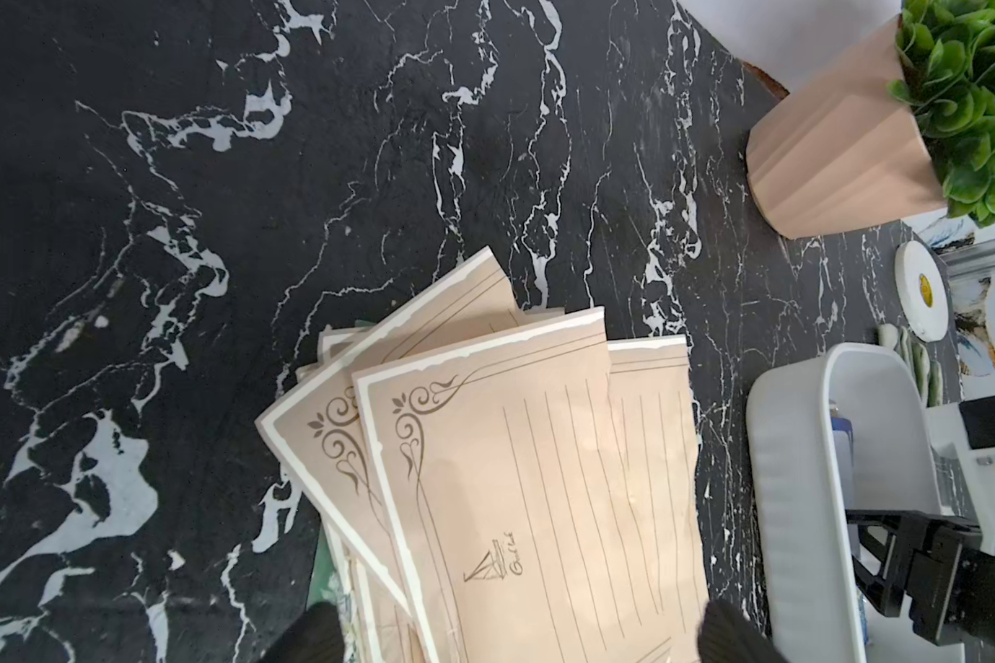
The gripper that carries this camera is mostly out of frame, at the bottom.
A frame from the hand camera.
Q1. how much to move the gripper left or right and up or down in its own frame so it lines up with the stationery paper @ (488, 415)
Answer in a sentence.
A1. The in-plane displacement from the gripper axis to the stationery paper @ (488, 415) amounts to 1.5 centimeters to the left and 3.1 centimeters down.

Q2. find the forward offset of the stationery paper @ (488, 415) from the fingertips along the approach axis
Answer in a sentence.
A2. Moving straight along its axis, the tool tip reaches the level of the stationery paper @ (488, 415) after 11.7 centimeters.

